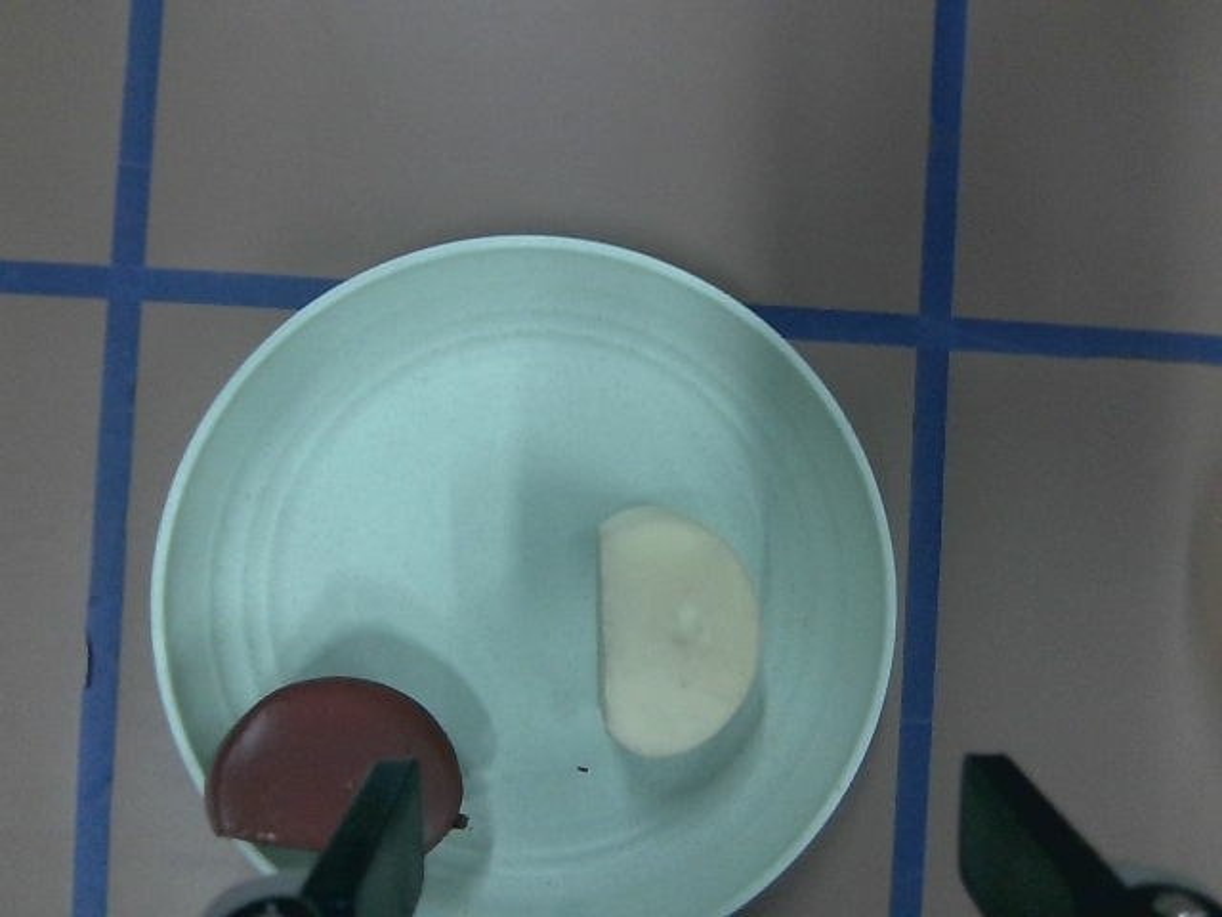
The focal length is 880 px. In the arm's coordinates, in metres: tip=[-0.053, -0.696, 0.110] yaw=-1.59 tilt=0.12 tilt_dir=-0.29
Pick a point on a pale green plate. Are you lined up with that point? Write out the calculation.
Pale green plate: at (396, 486)
Where the gripper would land: (657, 692)
Offset right in the image ≈ -0.073 m
Offset up in the image ≈ 0.053 m
Image right, in the arm's axes = (cos(yaw), sin(yaw)) = (cos(-1.59), sin(-1.59)) = (-0.019, -1.000)
Image up, in the arm's axes = (-sin(yaw), cos(yaw)) = (1.000, -0.019)
Move = offset right × image right + offset up × image up = -0.073 × (-0.019, -1.000) + 0.053 × (1.000, -0.019) = (0.054, 0.072) m
Goal = tip + move = (-0.053, -0.696) + (0.054, 0.072) = (0.001, -0.624) m
Length of the move = √(0.054² + 0.072²) = 0.090 m
Lined up (within 0.02 m)? 0.090 ≥ 0.02, so no
